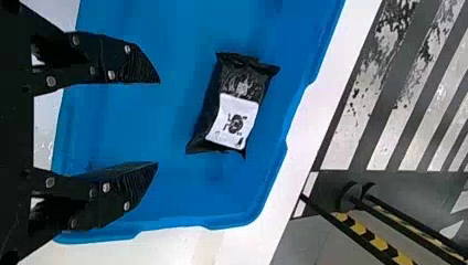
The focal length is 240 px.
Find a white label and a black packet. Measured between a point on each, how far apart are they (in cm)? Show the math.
White label: at (230, 131), depth ≈ 28.9 cm
Black packet: at (241, 75), depth ≈ 28.3 cm
Gap in the image plane ≈ 6.8 cm
Depth gap = 28.9 - 28.3 = 0.6 cm
Total distance = sqrt(gap in the image plane^2 + depth gap^2) = sqrt(6.8^2 + 0.6^2) = 6.8 cm
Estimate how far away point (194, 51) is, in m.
0.27
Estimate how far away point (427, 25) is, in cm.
195.6
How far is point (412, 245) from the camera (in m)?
2.04
